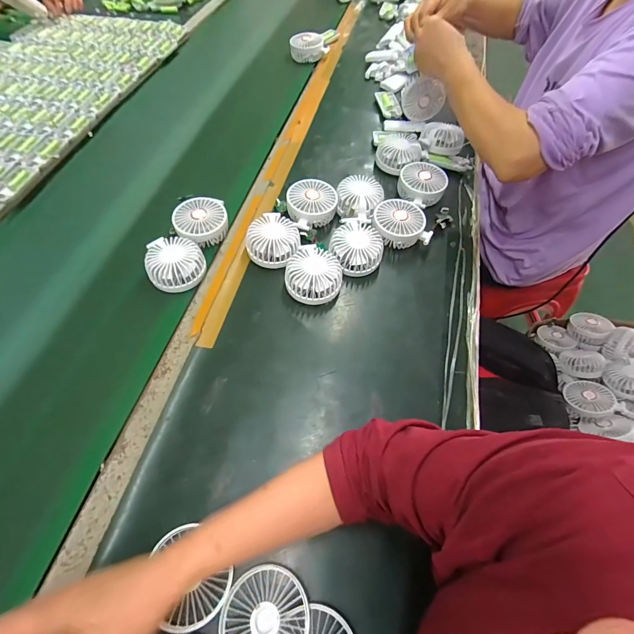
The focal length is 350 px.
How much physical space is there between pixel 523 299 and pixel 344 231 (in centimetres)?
62.6

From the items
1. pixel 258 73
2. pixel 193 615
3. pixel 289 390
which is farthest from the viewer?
pixel 258 73

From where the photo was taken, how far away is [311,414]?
472 mm

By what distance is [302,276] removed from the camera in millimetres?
520

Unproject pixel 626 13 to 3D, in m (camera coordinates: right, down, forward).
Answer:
(0.458, -0.448, 0.520)

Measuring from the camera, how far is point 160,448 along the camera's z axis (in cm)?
42.1

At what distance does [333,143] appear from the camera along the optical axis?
2.469ft

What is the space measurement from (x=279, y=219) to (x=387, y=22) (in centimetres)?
94.9

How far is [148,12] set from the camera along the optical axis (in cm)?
105.9

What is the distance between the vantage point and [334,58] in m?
0.951

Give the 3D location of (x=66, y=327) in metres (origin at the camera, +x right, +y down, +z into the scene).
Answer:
(-0.376, 0.015, 0.526)

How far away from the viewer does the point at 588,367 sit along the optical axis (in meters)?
0.767

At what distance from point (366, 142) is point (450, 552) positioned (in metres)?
0.738

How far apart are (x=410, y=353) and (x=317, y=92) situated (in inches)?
27.28

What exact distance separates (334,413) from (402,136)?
0.575 meters

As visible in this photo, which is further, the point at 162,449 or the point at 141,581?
the point at 162,449

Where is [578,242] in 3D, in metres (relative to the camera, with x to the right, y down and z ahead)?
(0.551, -0.157, 0.739)

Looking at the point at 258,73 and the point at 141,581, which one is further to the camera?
the point at 258,73

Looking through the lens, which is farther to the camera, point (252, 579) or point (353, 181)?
point (353, 181)

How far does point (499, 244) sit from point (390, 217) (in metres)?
0.351

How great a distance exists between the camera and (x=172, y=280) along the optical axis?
21.11 inches

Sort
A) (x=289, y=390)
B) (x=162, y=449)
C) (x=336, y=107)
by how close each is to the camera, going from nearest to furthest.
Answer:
(x=162, y=449), (x=289, y=390), (x=336, y=107)

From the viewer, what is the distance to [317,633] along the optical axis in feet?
1.147
